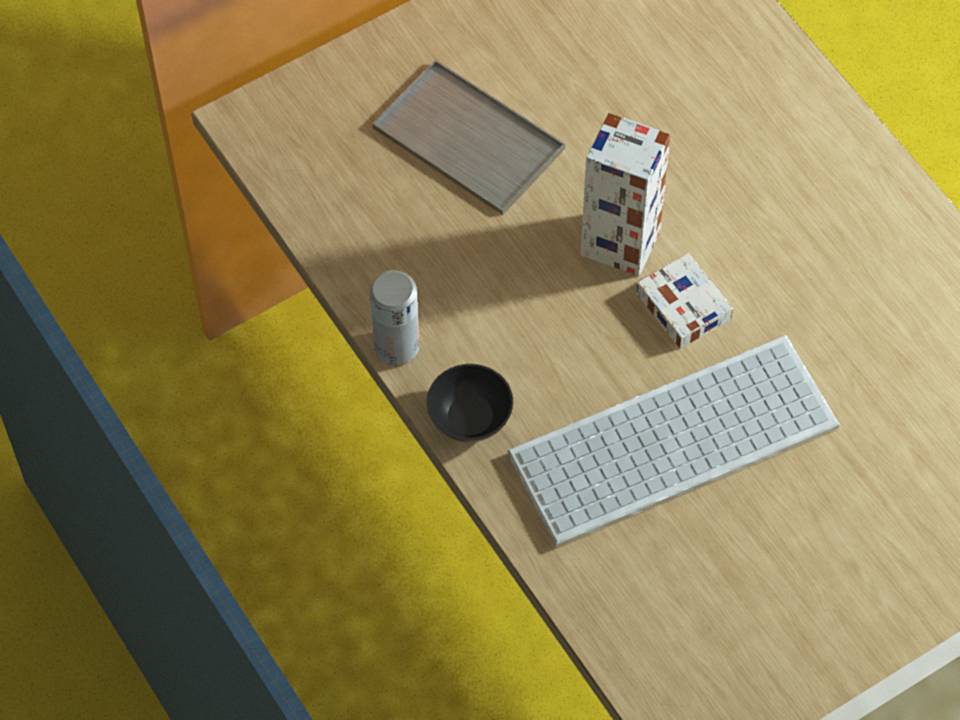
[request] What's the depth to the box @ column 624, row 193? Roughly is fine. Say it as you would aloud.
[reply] two hundred eighty-eight centimetres
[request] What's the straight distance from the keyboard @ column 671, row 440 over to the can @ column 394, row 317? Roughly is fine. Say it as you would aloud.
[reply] thirty-five centimetres
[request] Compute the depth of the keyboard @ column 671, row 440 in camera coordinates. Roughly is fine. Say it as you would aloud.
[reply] two hundred ninety centimetres
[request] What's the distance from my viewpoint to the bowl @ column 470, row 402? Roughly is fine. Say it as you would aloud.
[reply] two hundred ninety-four centimetres
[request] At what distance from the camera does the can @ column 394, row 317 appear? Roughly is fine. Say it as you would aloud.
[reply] two hundred eighty-six centimetres
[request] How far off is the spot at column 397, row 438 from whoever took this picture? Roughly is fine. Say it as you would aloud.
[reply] three hundred sixty-seven centimetres
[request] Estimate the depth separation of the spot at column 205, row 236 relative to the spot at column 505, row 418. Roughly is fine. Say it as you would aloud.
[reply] sixty-two centimetres
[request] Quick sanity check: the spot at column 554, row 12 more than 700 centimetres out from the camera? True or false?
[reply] false
